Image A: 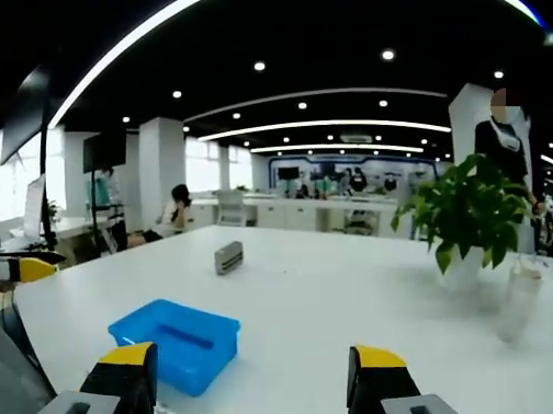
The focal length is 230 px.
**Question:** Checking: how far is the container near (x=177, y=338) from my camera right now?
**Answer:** 1.0 ft.

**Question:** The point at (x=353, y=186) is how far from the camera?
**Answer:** 17.4 ft.

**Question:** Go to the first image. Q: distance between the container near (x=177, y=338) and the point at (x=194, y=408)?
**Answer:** 0.5 ft.

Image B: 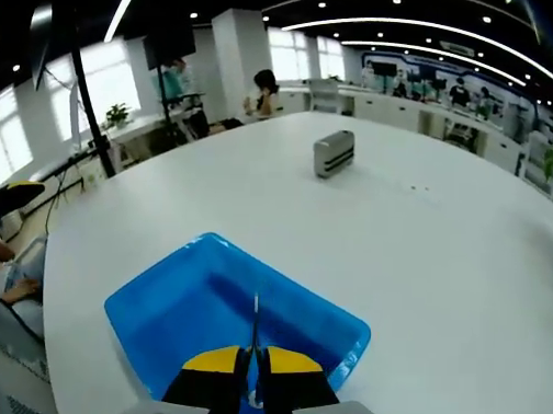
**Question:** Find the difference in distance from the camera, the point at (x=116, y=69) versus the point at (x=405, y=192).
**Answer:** 7.7 ft.

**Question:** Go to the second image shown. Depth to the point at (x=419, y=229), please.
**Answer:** 0.9 ft.

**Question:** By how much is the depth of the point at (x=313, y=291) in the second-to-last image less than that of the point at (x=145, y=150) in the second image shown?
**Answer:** 6.8 ft.

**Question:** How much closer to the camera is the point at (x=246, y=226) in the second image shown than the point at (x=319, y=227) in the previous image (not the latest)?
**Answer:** 8.9 ft.

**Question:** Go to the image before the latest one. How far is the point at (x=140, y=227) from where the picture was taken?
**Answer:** 14.2 ft.

